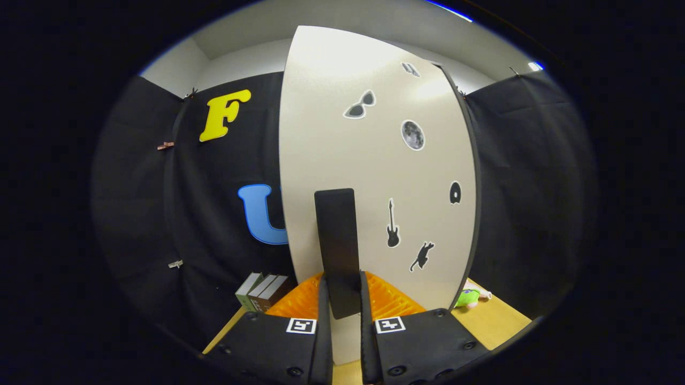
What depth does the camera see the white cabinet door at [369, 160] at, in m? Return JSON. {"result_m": 0.162}
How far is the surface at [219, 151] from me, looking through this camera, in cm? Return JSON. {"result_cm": 64.5}
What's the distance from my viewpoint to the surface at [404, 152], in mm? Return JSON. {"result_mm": 170}
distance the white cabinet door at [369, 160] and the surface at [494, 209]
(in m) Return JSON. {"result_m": 1.042}
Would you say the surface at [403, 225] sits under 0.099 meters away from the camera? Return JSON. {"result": false}
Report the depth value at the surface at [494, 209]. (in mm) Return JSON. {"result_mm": 762}
